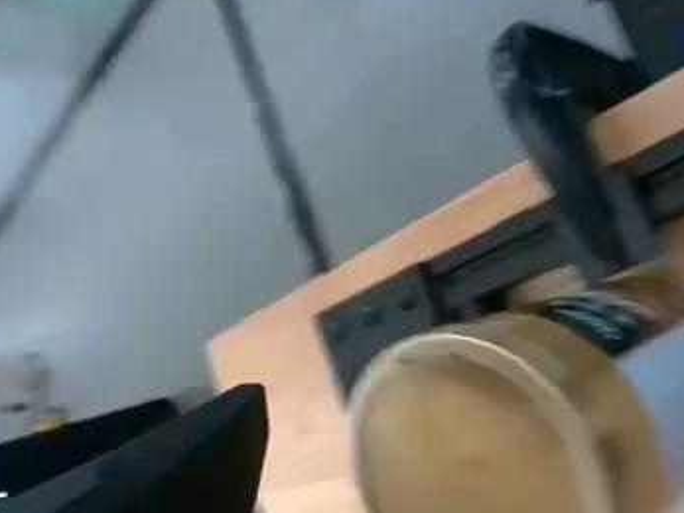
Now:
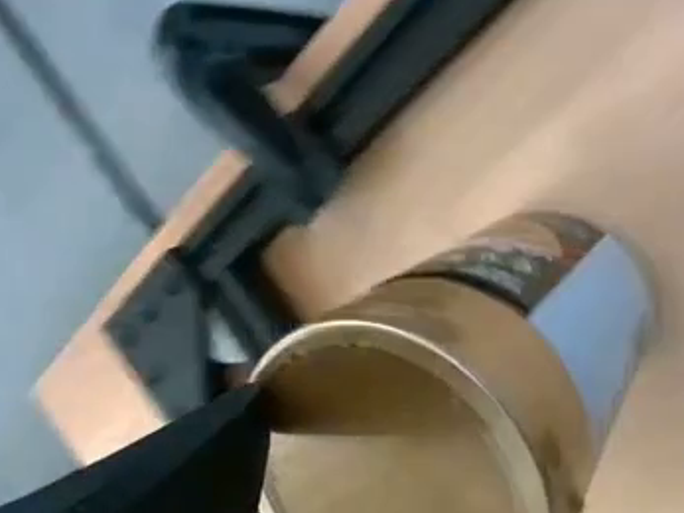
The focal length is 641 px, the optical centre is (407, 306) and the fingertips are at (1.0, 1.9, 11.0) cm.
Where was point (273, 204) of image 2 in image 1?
[557, 247]
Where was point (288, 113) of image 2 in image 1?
[613, 162]
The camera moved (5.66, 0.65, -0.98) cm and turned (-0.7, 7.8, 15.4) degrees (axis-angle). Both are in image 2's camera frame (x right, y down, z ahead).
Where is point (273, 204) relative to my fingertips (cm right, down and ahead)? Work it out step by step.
Match in image 1: (557, 247)
Lens distortion: small
With the camera's turn undone = (557, 247) rotated by (0.7, -7.8, -15.4) degrees = (447, 215)
Disparity in x = 447 − 273 = 174 px
Pixels from centre = 447 − 407 = 40 px
Depth = (focal length × move right − pixels from centre × move ahead) ÷ disparity = (641 × 5.66 − 40 × (-0.98)) ÷ 174 = (3628.06 − (-39.2)) ÷ 174 = 3667.26 ÷ 174 = 21.1 cm
Right of the camera = (x − centre x) × depth ÷ focal length = (273 − 407) × 21.1 ÷ 641 = -4.4 cm
Down from the camera = (y − centre y) × depth ÷ focal length = (204 − 306) × 21.1 ÷ 641 = -3.4 cm
From the fingertips = (right, down, depth) − fingertips = (-4.4, -3.4, 21.1) − (1.0, 1.9, 11.0) = (-5.4, -5.3, 10.1) cm
Is that point where the fingertips would close? no
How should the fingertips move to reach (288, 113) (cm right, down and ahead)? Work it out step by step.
Match in image 1: (613, 162)
Lens distortion: small
With the camera's turn undone = (613, 162) rotated by (0.7, -7.8, -15.4) degrees = (477, 121)
Disparity in x = 477 − 288 = 189 px
Pixels from centre = 477 − 407 = 70 px
Depth = (focal length × move right − pixels from centre × move ahead) ÷ disparity = (641 × 5.66 − 70 × (-0.98)) ÷ 189 = (3628.06 − (-68.6)) ÷ 189 = 3696.66 ÷ 189 = 19.6 cm
Right of the camera = (x − centre x) × depth ÷ focal length = (288 − 407) × 19.6 ÷ 641 = -3.6 cm
Down from the camera = (y − centre y) × depth ÷ focal length = (113 − 306) × 19.6 ÷ 641 = -5.9 cm
From the fingertips = (right, down, depth) − fingertips = (-3.6, -5.9, 19.6) − (1.0, 1.9, 11.0) = (-4.6, -7.8, 8.6) cm
Is that point where the fingertips would close? no
